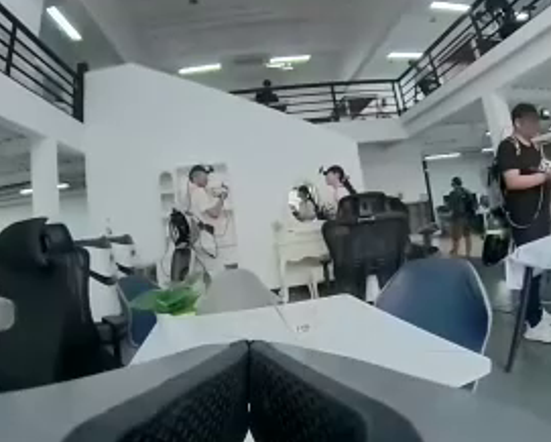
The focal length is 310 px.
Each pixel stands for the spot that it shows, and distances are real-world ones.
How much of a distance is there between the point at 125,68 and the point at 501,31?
488.2 cm

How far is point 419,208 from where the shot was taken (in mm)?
5171

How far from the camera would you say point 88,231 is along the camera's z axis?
3.811m

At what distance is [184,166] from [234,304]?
8.251ft

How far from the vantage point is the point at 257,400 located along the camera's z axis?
10.0 cm

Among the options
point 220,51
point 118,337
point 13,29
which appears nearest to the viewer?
point 118,337

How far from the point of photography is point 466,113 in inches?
156.39

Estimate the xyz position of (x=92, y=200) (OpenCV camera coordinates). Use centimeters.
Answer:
(-230.4, -23.2, 349.5)

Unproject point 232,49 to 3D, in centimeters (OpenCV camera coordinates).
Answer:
(-83.5, -343.4, 559.3)

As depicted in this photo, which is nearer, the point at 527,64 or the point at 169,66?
the point at 527,64

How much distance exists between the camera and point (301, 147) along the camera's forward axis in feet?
12.755

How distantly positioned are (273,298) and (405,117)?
14.703 ft

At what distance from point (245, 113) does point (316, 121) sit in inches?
65.35

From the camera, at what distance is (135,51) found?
196.73 inches

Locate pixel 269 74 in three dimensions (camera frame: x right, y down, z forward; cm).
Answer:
(-10.0, -290.5, 569.7)

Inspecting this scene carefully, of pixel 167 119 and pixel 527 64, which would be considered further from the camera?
pixel 167 119

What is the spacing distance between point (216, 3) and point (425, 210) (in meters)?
5.257

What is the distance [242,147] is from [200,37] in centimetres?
321.6

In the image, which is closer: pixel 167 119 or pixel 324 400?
pixel 324 400

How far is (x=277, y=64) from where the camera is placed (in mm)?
5718

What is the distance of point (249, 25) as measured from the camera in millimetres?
5226

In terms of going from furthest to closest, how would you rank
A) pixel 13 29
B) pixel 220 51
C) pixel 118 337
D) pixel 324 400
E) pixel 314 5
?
pixel 220 51 > pixel 314 5 > pixel 13 29 > pixel 118 337 > pixel 324 400

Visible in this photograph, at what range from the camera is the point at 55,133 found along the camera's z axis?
299.7 cm
